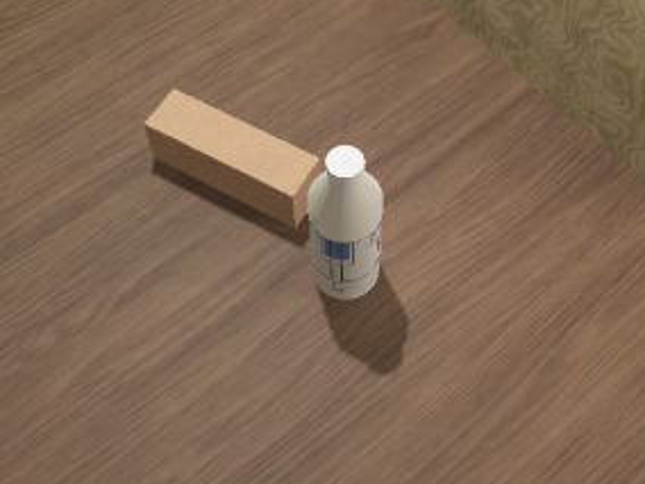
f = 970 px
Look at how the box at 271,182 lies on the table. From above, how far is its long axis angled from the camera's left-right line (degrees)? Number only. 30
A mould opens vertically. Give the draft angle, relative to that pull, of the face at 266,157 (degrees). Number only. 90
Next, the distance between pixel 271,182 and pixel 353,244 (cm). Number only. 13
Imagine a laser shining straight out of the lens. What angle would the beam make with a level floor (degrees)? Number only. 62
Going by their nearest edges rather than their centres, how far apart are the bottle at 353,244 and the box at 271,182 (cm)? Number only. 3
